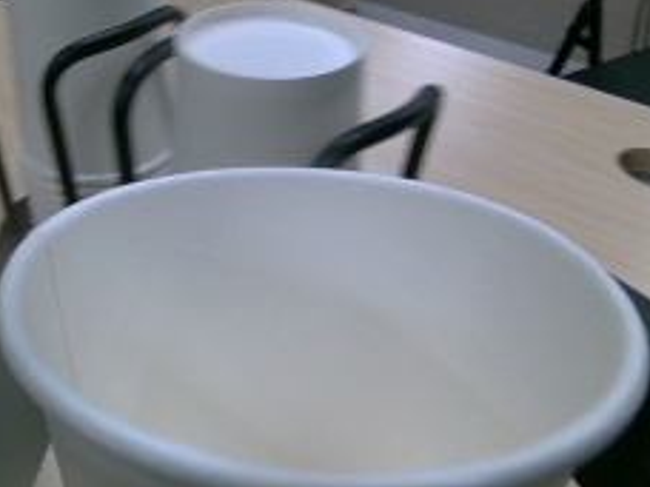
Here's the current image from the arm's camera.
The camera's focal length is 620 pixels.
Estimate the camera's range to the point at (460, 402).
~9.6 cm.
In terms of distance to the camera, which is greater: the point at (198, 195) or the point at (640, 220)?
The point at (640, 220).
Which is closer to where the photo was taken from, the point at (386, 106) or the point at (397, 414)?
The point at (397, 414).
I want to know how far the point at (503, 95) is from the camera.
~48.0 cm.
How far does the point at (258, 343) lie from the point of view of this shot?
~10.8 cm.
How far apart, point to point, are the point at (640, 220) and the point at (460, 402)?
~32.0 cm.
